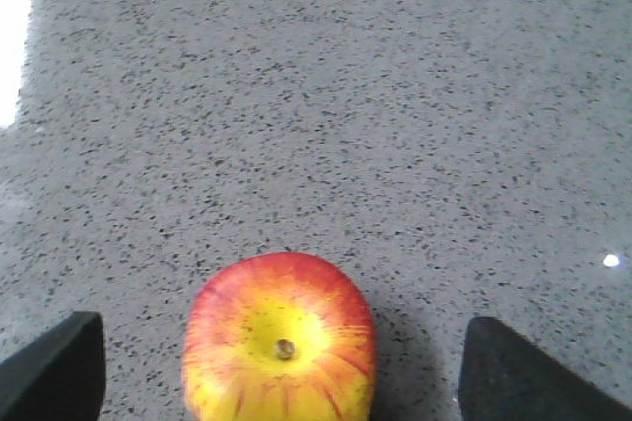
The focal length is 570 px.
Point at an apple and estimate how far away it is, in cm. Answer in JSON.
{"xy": [280, 351], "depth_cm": 17.4}
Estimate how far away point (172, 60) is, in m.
0.31
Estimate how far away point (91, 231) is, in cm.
26.2
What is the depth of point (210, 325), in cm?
17.8
